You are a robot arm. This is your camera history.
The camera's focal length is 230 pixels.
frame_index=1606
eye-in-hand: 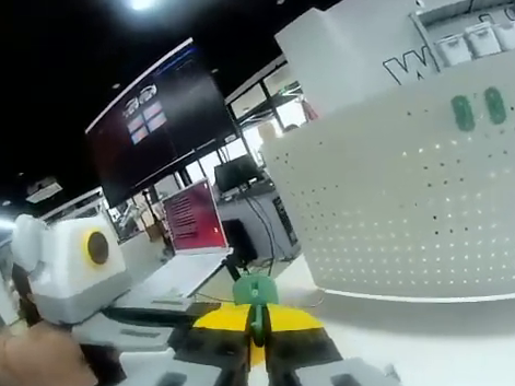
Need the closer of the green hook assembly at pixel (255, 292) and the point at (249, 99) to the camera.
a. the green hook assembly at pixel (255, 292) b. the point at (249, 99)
a
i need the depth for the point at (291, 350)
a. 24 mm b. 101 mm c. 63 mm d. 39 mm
c
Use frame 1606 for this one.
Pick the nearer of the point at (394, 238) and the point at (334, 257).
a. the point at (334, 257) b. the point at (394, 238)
b
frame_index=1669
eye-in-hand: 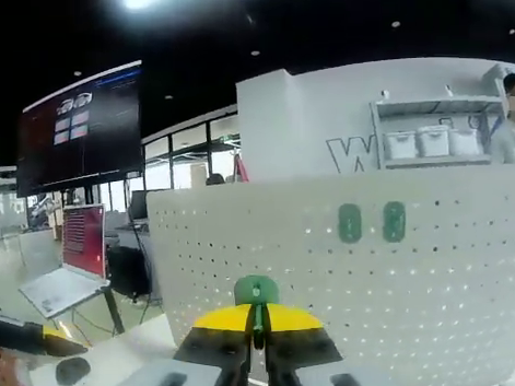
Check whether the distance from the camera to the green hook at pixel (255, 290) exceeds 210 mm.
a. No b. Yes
a
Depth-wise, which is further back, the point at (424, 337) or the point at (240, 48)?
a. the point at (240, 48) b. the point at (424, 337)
a
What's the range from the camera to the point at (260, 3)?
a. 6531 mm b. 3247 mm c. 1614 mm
c
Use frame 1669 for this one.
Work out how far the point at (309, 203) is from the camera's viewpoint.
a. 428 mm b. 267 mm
b
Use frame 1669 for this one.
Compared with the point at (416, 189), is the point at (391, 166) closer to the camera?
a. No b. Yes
a
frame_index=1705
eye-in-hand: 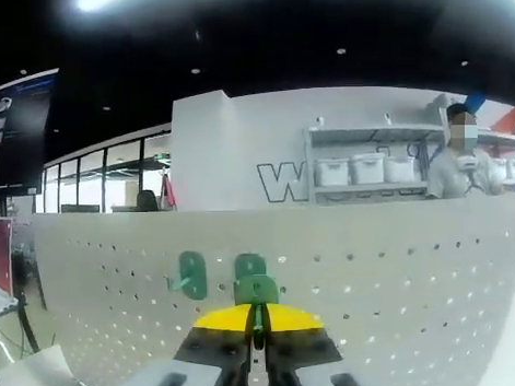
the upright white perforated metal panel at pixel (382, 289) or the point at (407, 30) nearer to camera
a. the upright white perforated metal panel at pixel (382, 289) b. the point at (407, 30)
a
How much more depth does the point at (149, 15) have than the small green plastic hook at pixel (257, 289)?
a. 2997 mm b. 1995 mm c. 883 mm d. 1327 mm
d
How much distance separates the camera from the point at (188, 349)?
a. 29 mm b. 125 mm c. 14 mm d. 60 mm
d
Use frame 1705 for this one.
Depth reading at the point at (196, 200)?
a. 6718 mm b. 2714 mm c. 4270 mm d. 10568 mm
b
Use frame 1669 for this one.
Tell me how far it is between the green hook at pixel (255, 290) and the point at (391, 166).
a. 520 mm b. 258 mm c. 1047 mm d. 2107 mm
d
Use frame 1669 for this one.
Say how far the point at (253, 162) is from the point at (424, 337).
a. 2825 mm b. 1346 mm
a
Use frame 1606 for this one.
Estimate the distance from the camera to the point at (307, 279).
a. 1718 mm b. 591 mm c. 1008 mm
b
